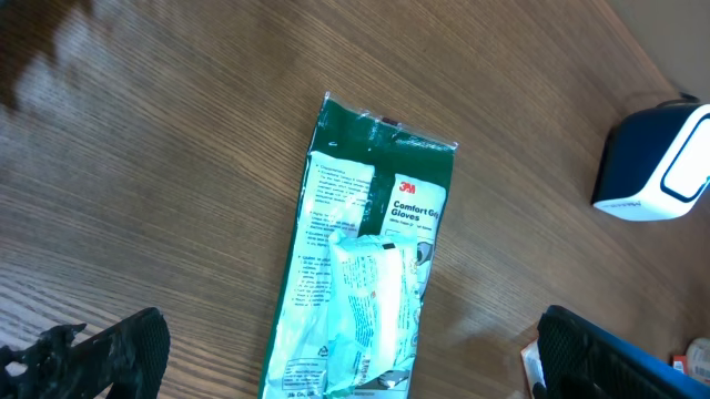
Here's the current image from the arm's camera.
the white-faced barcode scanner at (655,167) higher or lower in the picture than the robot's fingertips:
higher
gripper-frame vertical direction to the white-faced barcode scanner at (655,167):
down
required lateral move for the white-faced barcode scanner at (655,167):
right
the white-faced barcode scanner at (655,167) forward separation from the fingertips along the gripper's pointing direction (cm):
26.3
